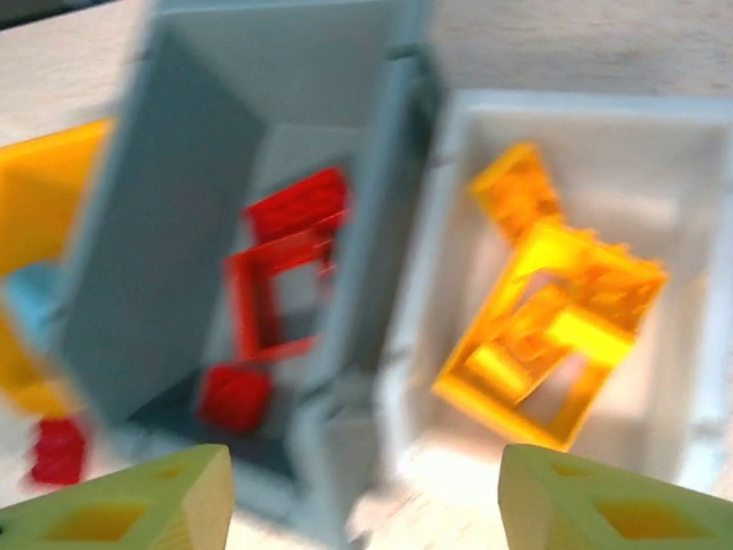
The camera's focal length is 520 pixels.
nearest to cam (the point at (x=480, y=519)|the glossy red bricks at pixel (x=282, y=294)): the point at (x=480, y=519)
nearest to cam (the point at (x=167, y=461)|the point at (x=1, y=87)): the point at (x=167, y=461)
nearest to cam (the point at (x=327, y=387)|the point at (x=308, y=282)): the point at (x=327, y=387)
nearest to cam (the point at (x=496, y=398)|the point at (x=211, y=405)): the point at (x=496, y=398)
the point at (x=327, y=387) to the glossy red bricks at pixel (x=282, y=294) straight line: 15 cm
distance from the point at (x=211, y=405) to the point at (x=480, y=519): 16 cm
